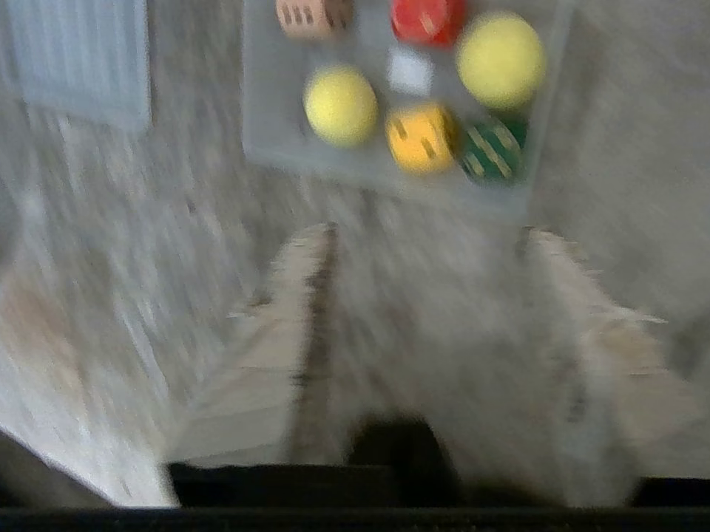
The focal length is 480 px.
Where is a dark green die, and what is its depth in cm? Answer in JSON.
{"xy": [495, 137], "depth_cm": 40.1}
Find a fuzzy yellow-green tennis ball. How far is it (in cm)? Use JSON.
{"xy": [501, 56], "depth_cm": 37.6}
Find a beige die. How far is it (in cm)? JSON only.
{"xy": [305, 26], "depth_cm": 44.5}
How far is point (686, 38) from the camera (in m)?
0.370
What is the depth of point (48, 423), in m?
0.971
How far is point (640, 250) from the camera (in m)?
0.424
